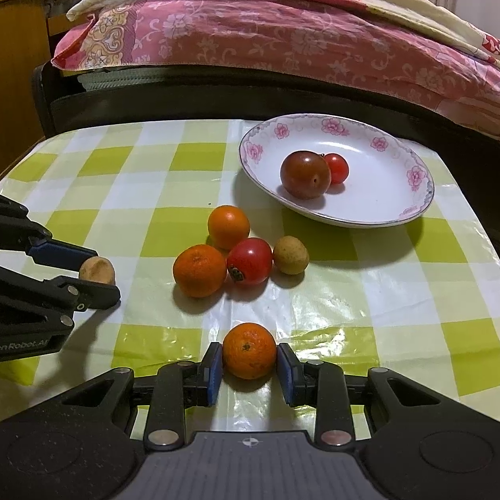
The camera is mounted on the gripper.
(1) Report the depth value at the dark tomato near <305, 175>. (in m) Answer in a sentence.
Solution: Seen from the camera, the dark tomato near <305, 175> lies at a depth of 0.218 metres.
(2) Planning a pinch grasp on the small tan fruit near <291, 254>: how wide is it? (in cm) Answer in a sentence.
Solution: Side to side, the width of the small tan fruit near <291, 254> is about 2.4 centimetres.
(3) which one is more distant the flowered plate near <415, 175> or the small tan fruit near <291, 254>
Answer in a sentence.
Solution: Looking at the flowered plate near <415, 175> and the small tan fruit near <291, 254>, the one further back is the flowered plate.
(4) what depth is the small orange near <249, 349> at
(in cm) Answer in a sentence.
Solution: In this image, the depth of the small orange near <249, 349> is roughly 13.5 centimetres.
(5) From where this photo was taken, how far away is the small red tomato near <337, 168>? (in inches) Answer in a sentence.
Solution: In camera coordinates, the small red tomato near <337, 168> has a depth of 9.4 inches.
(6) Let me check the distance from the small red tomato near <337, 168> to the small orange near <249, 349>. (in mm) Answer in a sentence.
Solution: Taking depth into account, the small red tomato near <337, 168> and the small orange near <249, 349> are 183 millimetres apart.
